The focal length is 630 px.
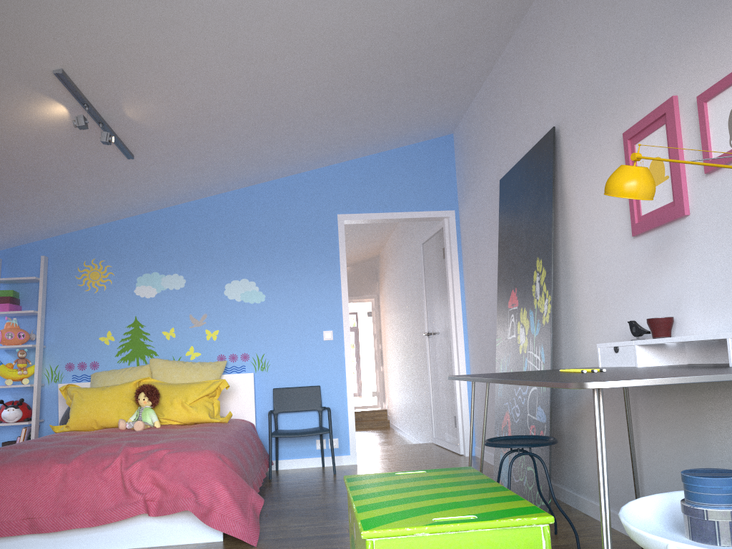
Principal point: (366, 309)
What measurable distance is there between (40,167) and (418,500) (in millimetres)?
3291

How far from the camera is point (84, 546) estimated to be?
3.04 meters

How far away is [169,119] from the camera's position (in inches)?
148

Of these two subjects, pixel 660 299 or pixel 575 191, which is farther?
pixel 575 191

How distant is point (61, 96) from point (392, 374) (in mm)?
7957

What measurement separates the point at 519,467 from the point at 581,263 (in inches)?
48.5

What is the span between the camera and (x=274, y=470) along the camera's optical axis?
5.22 m

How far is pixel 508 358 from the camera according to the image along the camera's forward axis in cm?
390

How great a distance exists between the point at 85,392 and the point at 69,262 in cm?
126

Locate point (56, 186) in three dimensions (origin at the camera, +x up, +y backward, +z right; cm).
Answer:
(82, -424, -208)

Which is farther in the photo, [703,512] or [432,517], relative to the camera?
[432,517]

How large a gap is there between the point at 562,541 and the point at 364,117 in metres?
3.17

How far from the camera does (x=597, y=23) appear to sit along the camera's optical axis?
2.86m

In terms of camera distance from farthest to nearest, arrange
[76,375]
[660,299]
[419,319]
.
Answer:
[419,319], [76,375], [660,299]

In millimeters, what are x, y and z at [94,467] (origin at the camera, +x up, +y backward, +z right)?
(-773, -3100, -1332)

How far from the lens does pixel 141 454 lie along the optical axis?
319cm

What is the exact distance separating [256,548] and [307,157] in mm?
3217

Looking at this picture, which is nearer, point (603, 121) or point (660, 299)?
point (660, 299)

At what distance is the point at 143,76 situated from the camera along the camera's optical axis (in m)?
3.18

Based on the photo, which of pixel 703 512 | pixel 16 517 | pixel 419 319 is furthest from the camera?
pixel 419 319

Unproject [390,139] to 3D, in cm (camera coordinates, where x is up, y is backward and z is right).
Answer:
(142, -528, 21)

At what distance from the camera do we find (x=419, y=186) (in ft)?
18.2

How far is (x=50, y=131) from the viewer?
3476 millimetres
